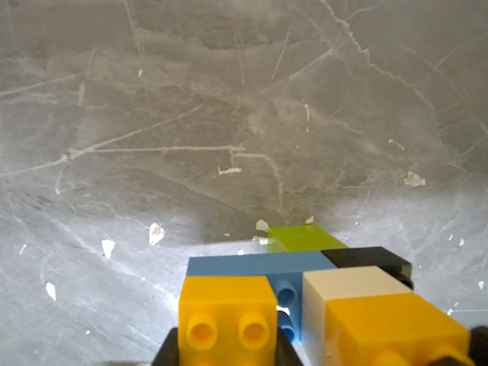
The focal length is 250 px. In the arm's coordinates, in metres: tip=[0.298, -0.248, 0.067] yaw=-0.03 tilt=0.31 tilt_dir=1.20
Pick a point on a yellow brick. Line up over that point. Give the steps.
Yellow brick: at (228, 307)
Spot straight below the gripper: (222, 342)
Error right in the image ≈ 0.001 m
Error up in the image ≈ 0.022 m
Image right, in the arm's axes = (cos(yaw), sin(yaw)) = (cos(-0.03), sin(-0.03)) = (1.000, -0.030)
Image up, in the arm's axes = (-sin(yaw), cos(yaw)) = (0.030, 1.000)
Move = error right * image right + error up * image up = 0.001 * (1.000, -0.030) + 0.022 * (0.030, 1.000) = (0.002, 0.022) m
Target = tip + move = (0.298, -0.248) + (0.002, 0.022) = (0.300, -0.226) m
Distance to move = sqrt(0.002^2 + 0.022^2) = 0.022 m
Lined up to begin with (within 0.02 m)? 0.022 >= 0.02, so no
